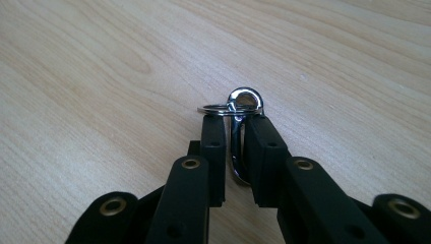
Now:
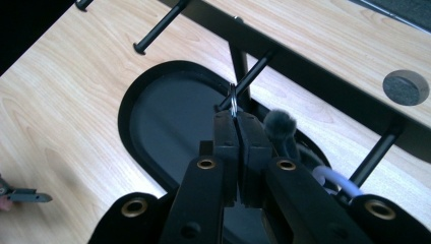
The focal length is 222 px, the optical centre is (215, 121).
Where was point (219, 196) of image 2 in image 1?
on the gripper
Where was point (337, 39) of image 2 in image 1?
out of view
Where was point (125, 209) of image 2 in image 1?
on the gripper
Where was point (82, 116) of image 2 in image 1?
out of view
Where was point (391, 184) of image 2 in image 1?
out of view
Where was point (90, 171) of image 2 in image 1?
out of view
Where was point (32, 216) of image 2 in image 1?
out of view
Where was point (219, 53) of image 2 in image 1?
out of view
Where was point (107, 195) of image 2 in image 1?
out of view
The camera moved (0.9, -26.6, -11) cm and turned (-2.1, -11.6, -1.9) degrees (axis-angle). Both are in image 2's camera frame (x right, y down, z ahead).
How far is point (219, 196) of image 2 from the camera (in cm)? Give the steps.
Match in image 1: it moves with the camera, so can't triangulate
Depth by eye ≈ 5.8 cm
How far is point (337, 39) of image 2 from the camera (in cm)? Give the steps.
Match in image 1: out of view, so can't triangulate
Depth by eye ≈ 31.0 cm
